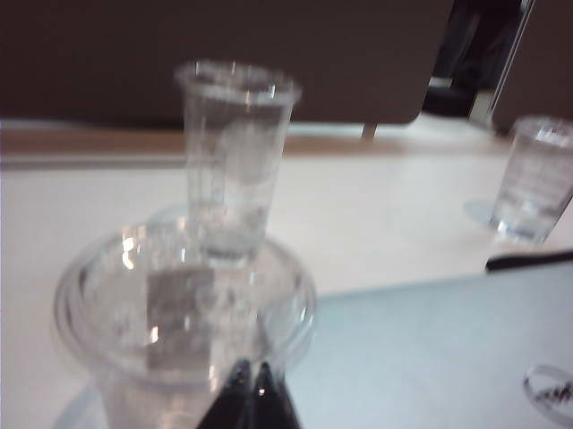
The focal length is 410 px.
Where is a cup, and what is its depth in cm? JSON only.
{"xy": [535, 189], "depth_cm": 44.9}
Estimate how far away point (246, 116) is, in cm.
29.0
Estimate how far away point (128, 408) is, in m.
0.228
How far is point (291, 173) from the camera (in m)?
0.577
